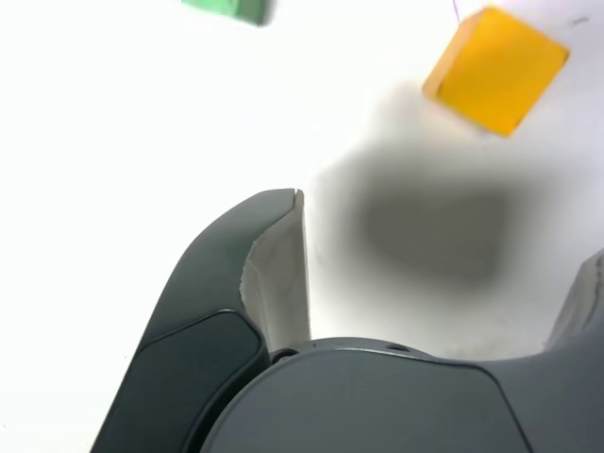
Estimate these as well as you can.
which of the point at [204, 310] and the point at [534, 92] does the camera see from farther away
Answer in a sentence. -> Out of the point at [204, 310] and the point at [534, 92], the one further from the camera is the point at [534, 92].
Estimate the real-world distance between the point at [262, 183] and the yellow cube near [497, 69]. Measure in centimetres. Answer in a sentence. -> From the point at [262, 183] to the yellow cube near [497, 69] it is 13.7 centimeters.
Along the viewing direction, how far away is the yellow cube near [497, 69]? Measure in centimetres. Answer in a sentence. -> From the viewpoint of this photo, the yellow cube near [497, 69] is 15.5 centimeters away.
